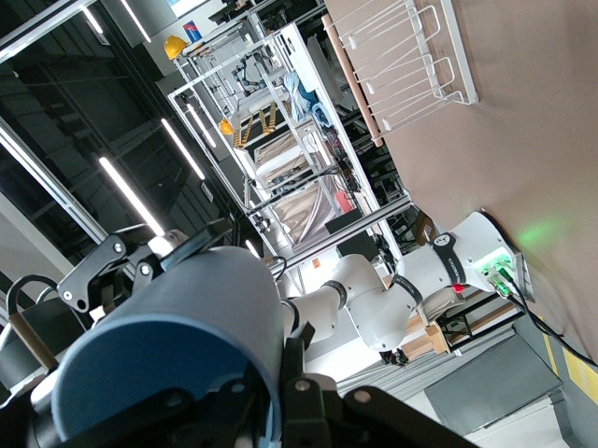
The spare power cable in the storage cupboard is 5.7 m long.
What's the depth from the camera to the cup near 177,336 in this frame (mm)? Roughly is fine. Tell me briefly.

Around 177 mm.

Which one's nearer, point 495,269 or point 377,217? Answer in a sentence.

That would be point 495,269.

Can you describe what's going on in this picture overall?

A gripper is holding a blue-grey cup close to the camera, and a white robot arm is mounted on a brown tabletop nearby. The view is tilted sideways, with a white wire rack on the table and metal frames cluttered with equipment in the background. Long strip lights shine from a dark ceiling.

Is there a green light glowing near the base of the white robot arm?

Yes, a green light is glowing near the arm's base.

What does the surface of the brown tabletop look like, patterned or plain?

Plain and smooth

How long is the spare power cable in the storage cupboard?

The spare power cable is 5.7 m long.

